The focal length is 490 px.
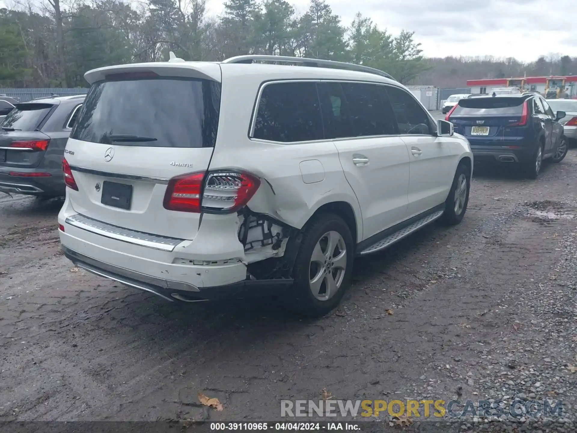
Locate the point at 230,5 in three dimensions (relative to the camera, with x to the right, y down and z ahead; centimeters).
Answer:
(-495, -1794, 4212)

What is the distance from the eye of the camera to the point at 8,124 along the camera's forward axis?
7500 mm

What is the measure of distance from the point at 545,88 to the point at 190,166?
2202 inches

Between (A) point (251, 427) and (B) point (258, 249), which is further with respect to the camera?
(B) point (258, 249)

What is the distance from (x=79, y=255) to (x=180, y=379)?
128cm

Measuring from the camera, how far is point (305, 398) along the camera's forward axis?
3.09 meters

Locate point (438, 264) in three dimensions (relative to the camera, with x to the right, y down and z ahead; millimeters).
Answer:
(1638, 519, 5391)

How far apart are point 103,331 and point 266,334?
51.0 inches

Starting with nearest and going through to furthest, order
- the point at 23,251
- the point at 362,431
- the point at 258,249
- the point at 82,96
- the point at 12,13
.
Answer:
1. the point at 362,431
2. the point at 258,249
3. the point at 23,251
4. the point at 82,96
5. the point at 12,13

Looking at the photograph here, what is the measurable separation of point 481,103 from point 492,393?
8.37 m

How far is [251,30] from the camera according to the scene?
38.1 meters

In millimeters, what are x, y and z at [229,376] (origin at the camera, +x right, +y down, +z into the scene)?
(-393, 1067, 3312)

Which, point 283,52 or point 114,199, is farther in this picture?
point 283,52

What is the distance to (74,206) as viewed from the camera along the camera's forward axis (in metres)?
3.98

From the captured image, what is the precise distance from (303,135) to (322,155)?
22 cm

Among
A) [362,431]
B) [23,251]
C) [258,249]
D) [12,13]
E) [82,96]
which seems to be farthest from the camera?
[12,13]

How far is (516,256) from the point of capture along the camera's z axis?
558cm

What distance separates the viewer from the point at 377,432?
282cm

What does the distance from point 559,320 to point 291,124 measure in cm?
268

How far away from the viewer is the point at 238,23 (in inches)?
1608

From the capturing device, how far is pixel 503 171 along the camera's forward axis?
11359 millimetres

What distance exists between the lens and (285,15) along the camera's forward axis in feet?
125

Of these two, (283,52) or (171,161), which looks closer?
(171,161)
